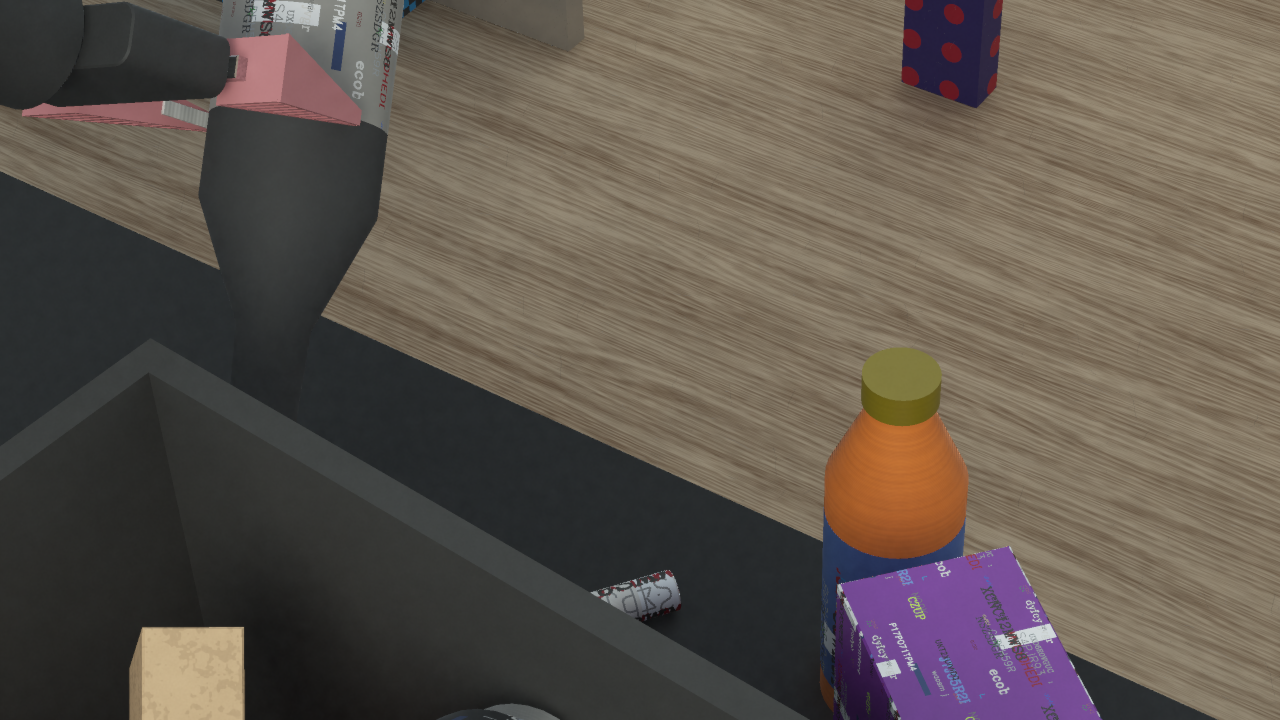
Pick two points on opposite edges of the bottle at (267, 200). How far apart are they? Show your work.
Actual size ≈ 7.4 cm
Opposite edges: (199, 192), (377, 214)
Size in the image = √((377 - 199)² + (214 - 192)²) = 179 px
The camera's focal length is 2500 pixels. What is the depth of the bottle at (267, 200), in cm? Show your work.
Distance = focal length × actual size / size in the image = 2500 × 7.4 / 179 = 103.4 cm
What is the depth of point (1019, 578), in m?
0.876
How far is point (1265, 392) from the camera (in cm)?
238.7
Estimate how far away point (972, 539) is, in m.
2.255
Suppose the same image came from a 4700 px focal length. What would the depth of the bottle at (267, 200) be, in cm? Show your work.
Distance = focal length × actual size / size in the image = 4700 × 7.4 / 179 = 194.3 cm
